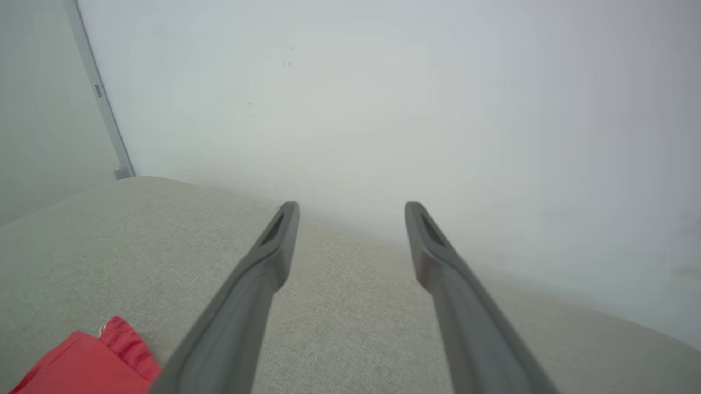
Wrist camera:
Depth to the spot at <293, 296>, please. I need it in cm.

Looks like 32.9 cm.

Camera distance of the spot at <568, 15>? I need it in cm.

That's 34.3 cm.

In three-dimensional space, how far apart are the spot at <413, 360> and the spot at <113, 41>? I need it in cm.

104.1 cm or so.

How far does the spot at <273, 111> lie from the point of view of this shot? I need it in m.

Looks like 0.588 m.

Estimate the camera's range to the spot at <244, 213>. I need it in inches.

19.7 in, roughly.

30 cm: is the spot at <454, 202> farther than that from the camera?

yes

